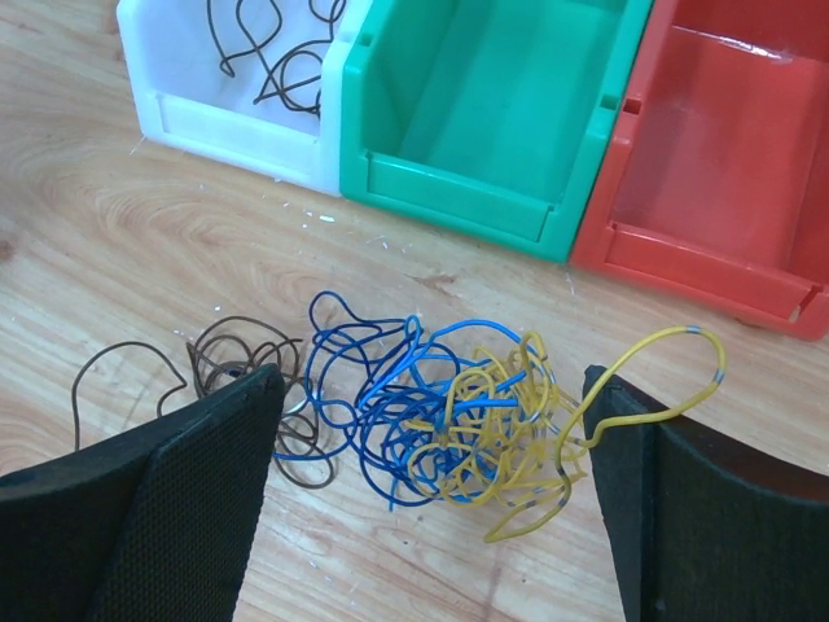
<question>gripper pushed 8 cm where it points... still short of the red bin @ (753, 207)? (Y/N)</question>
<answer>Y</answer>
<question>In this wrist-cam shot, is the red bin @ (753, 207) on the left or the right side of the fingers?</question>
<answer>right</answer>
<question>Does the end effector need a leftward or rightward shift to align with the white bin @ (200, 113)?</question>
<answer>left</answer>
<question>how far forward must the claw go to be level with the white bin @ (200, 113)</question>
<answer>18.2 cm</answer>
